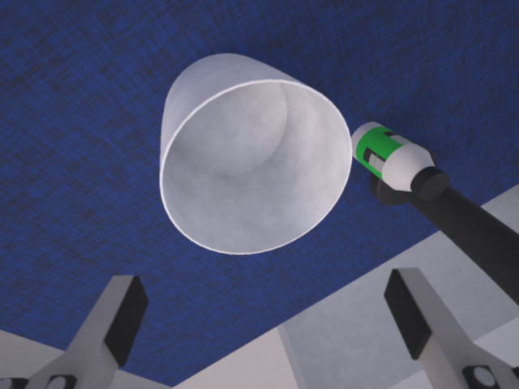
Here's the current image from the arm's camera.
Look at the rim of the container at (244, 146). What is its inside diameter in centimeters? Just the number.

12.5

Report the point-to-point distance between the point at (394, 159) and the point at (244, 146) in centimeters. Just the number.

14.9

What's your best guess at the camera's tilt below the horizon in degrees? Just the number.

52

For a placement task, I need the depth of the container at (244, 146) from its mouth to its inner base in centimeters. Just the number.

11.5

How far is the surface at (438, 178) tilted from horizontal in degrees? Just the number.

1

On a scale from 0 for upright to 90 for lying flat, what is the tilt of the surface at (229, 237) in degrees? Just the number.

0

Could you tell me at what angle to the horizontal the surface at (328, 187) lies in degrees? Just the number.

90

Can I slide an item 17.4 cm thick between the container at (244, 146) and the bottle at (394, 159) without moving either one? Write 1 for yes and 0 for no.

0

